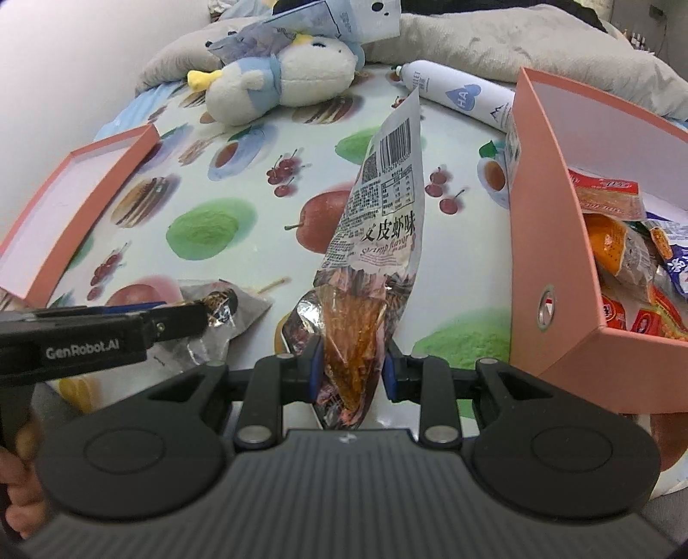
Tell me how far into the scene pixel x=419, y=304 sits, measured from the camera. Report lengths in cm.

It's 24.5 cm away.

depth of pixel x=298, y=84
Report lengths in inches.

I'd say 15.1 in.

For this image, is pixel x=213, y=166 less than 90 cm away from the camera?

Yes.

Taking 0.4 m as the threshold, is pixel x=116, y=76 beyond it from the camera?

Yes.

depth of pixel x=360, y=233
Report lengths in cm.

The depth is 15.9 cm.

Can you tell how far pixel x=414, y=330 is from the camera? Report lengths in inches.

Its depth is about 9.1 in.

